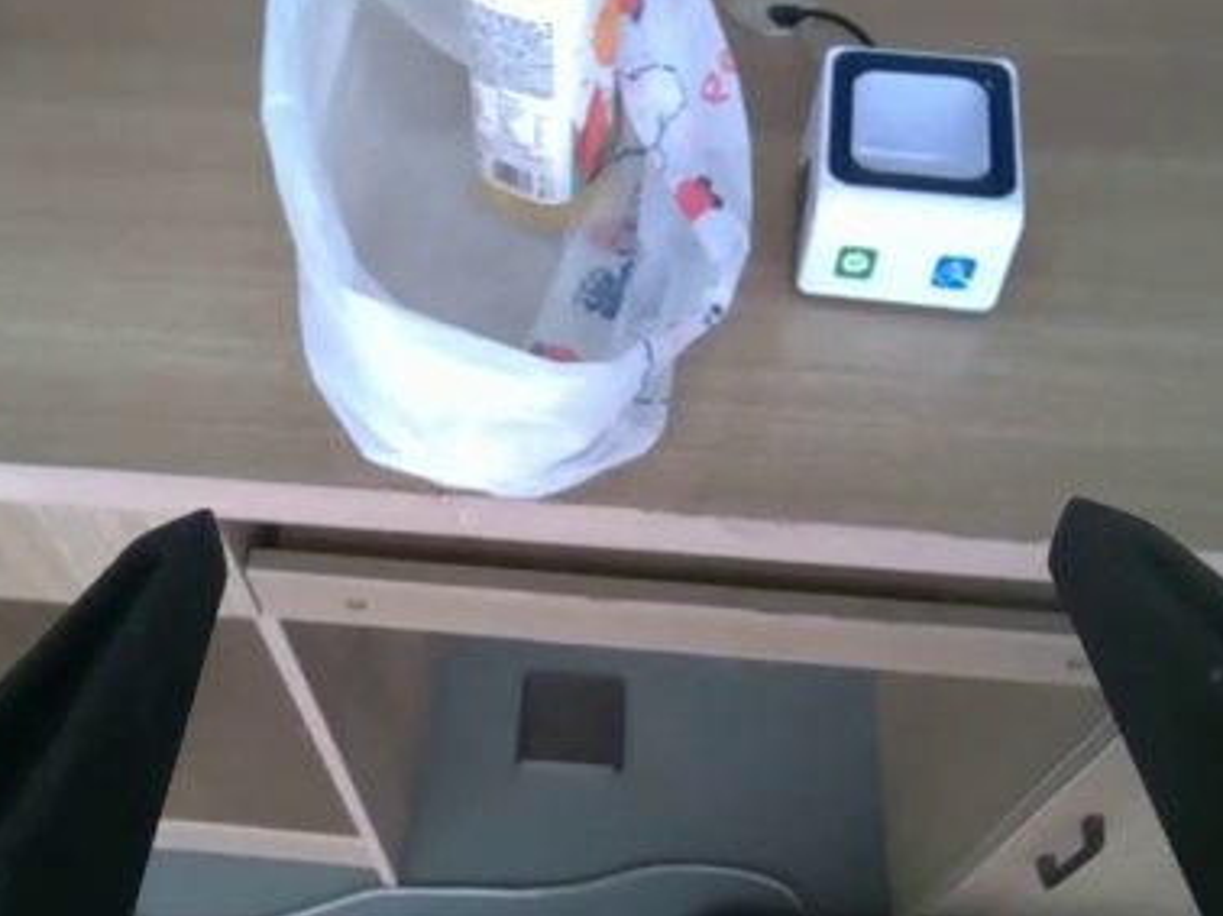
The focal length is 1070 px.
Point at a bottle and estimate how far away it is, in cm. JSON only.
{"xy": [538, 114], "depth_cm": 49.8}
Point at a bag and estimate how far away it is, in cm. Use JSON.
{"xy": [493, 299], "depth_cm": 51.8}
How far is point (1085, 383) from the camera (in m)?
0.496
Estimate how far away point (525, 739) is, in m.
1.161
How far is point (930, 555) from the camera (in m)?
0.459
